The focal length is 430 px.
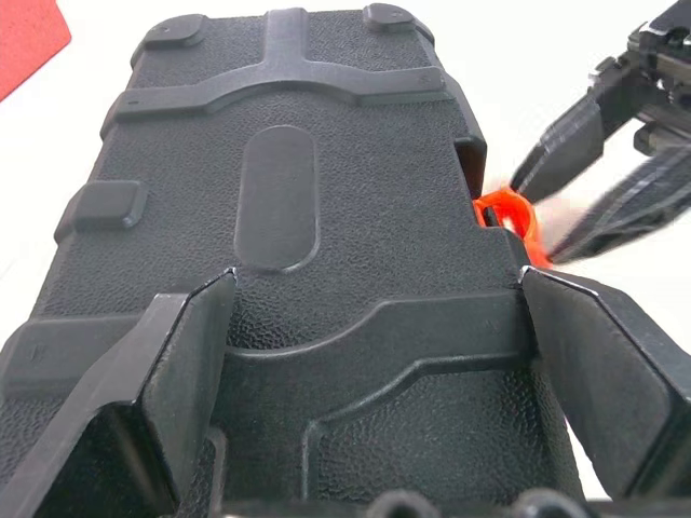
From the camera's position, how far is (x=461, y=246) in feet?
0.370

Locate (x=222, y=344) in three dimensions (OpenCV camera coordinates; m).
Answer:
(-0.027, 0.019, 0.094)

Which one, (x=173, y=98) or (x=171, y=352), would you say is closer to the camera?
(x=171, y=352)

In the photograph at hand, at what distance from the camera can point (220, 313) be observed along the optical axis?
0.093m

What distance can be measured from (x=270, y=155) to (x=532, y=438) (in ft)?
0.352

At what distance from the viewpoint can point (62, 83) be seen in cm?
26.0

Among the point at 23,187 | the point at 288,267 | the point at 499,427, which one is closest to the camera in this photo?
the point at 499,427

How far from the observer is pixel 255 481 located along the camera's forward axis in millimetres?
84

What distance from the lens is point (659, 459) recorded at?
6.0 cm

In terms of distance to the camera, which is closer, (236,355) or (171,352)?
(171,352)

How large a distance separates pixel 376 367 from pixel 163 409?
4.7cm

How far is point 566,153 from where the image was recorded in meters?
0.170

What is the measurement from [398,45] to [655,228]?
116mm

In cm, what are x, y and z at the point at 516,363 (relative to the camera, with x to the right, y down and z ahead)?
(3.8, 2.3, 9.5)

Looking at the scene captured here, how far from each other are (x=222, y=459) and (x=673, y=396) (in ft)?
0.257

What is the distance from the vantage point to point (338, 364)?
0.096m

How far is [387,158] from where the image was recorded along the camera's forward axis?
0.134m

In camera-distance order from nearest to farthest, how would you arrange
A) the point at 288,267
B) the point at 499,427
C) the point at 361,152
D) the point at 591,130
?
1. the point at 499,427
2. the point at 288,267
3. the point at 361,152
4. the point at 591,130

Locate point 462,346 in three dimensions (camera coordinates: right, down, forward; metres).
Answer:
(0.027, 0.020, 0.097)

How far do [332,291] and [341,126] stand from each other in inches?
2.50

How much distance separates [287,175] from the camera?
0.133 m

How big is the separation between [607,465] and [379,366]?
4.5cm

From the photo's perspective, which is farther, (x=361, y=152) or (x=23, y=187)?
(x=23, y=187)
